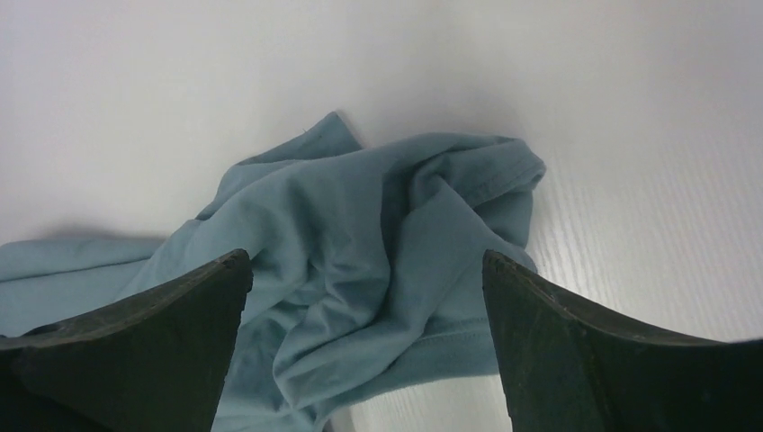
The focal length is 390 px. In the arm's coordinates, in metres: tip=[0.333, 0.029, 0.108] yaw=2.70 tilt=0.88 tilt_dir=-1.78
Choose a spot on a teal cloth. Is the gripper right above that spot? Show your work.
Teal cloth: at (366, 225)
Going straight down, the gripper lands at: (400, 243)
Offset right in the image: about -0.016 m
Offset up in the image: about 0.010 m
Image right, in the arm's axes = (cos(yaw), sin(yaw)) = (cos(2.70), sin(2.70)) = (-0.904, 0.427)
Image up, in the arm's axes = (-sin(yaw), cos(yaw)) = (-0.427, -0.904)
Move = offset right * image right + offset up * image up = -0.016 * (-0.904, 0.427) + 0.010 * (-0.427, -0.904) = (0.010, -0.016) m
New position = tip + move = (0.333, 0.029) + (0.010, -0.016) = (0.343, 0.013) m
Length of the move = sqrt(0.010^2 + (-0.016)^2) = 0.019 m
Lined up (within 0.02 m)? 0.019 < 0.02, so yes
